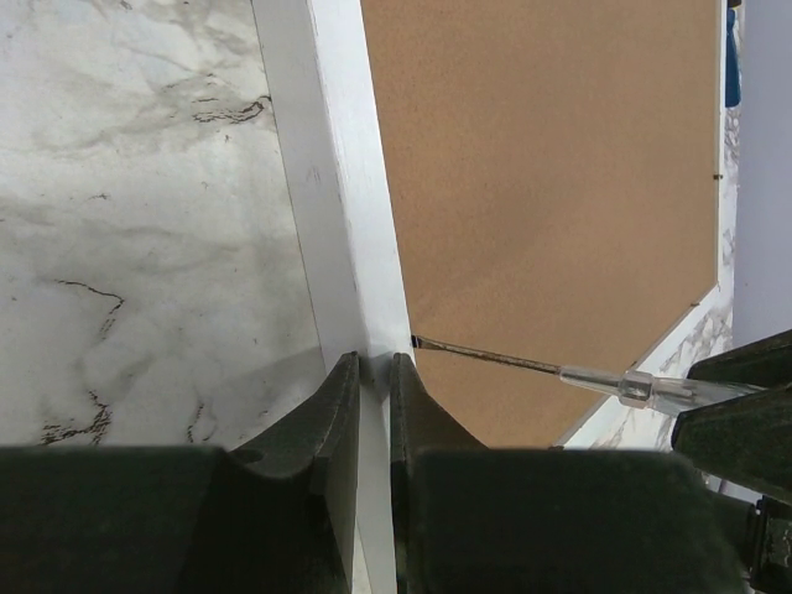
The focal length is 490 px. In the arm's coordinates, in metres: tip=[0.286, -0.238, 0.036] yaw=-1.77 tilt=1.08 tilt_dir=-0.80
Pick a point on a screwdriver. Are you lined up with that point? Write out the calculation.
Screwdriver: pixel (636, 389)
Spot straight below the gripper: (378, 364)
Gap right in the picture ≈ 0.025 m
Gap up in the picture ≈ -0.001 m
Picture right, in the arm's axes = (cos(yaw), sin(yaw)) = (cos(-1.77), sin(-1.77)) = (-0.198, -0.980)
Picture up, in the arm's axes = (-sin(yaw), cos(yaw)) = (0.980, -0.198)
Move = gap right · picture right + gap up · picture up = 0.025 · (-0.198, -0.980) + (-0.001) · (0.980, -0.198) = (-0.006, -0.024) m
Goal = tip + move = (0.286, -0.238) + (-0.006, -0.024) = (0.280, -0.262) m
Distance to move = √((-0.006)² + (-0.024)²) = 0.025 m
Lined up (within 0.02 m)? 0.025 ≥ 0.02, so no
